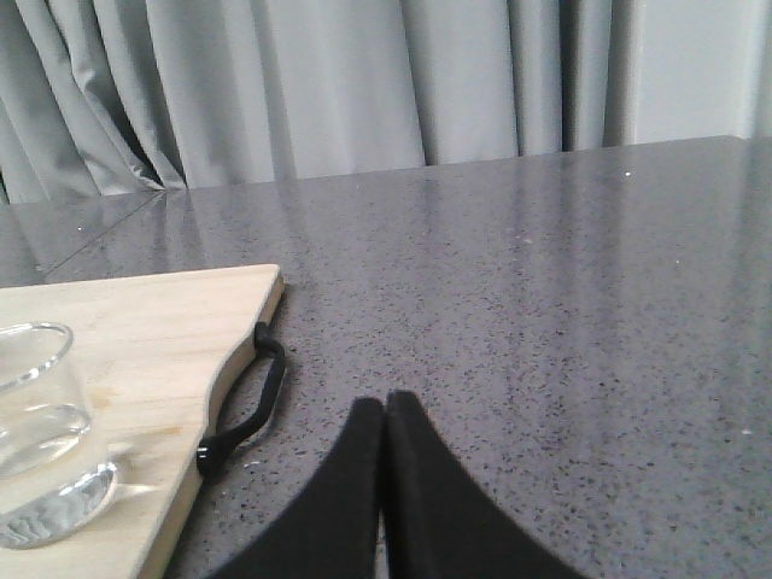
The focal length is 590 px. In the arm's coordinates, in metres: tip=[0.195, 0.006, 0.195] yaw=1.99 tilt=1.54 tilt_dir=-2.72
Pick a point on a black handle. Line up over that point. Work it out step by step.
Black handle: pixel (215, 446)
Where the gripper would land: below the picture
Offset right in the picture ≈ -0.077 m
Offset up in the picture ≈ 0.101 m
Picture right, in the arm's axes = (cos(yaw), sin(yaw)) = (cos(1.99), sin(1.99)) = (-0.407, 0.913)
Picture up, in the arm's axes = (-sin(yaw), cos(yaw)) = (-0.913, -0.407)
Move = offset right × picture right + offset up × picture up = -0.077 × (-0.407, 0.913) + 0.101 × (-0.913, -0.407) = (-0.061, -0.111) m
Goal = tip + move = (0.195, 0.006) + (-0.061, -0.111) = (0.134, -0.105) m
Distance to move = √((-0.061)² + (-0.111)²) = 0.127 m
Lined up already (within 0.02 m)? 0.127 ≥ 0.02, so no
